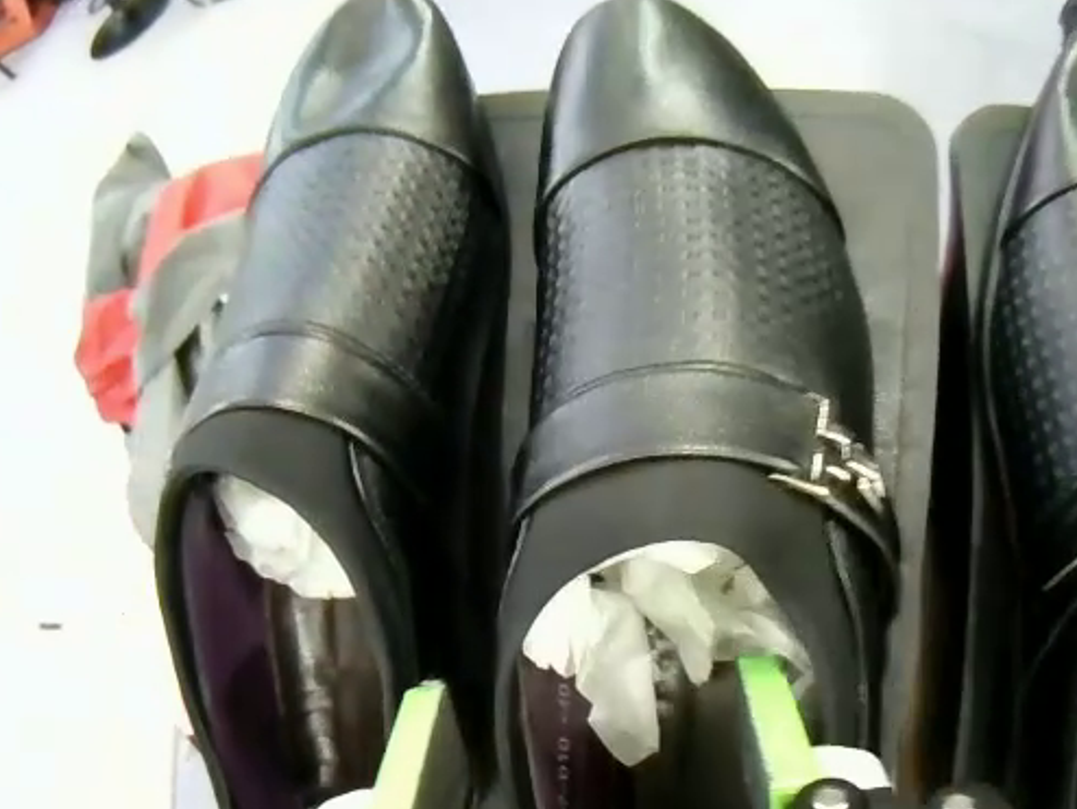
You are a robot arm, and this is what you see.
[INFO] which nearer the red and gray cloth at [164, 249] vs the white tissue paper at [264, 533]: The white tissue paper
